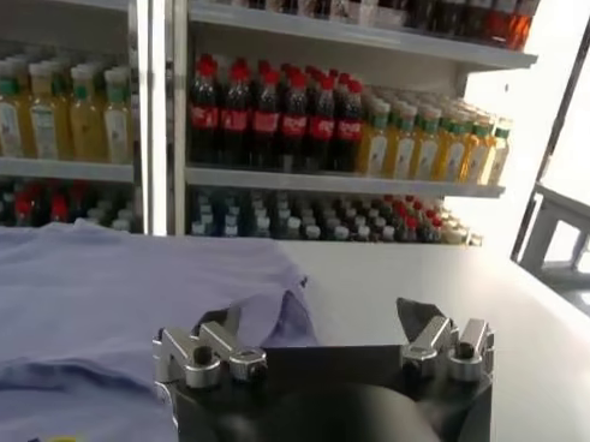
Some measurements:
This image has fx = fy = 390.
Determine whether pixel (x=512, y=336) is located at a distance greater than 20 centimetres from the camera.
a. Yes
b. No
=> a
Determine whether pixel (x=152, y=297) is located at a distance greater than 10 centimetres from the camera.
a. Yes
b. No
=> a
Determine whether pixel (x=425, y=113) is located at a distance greater than 200 centimetres from the camera.
a. Yes
b. No
=> b
Determine whether pixel (x=126, y=402) is located at a distance greater than 10 centimetres from the camera.
a. Yes
b. No
=> a
Determine whether pixel (x=470, y=261) is located at a distance greater than 68 centimetres from the camera.
a. Yes
b. No
=> b
Determine whether pixel (x=319, y=226) is located at a distance greater than 60 centimetres from the camera.
a. No
b. Yes
=> b
So how far away from us is pixel (x=24, y=314) in this picture?
a. 10.4 centimetres
b. 30.8 centimetres
c. 53.0 centimetres
d. 17.9 centimetres
=> b
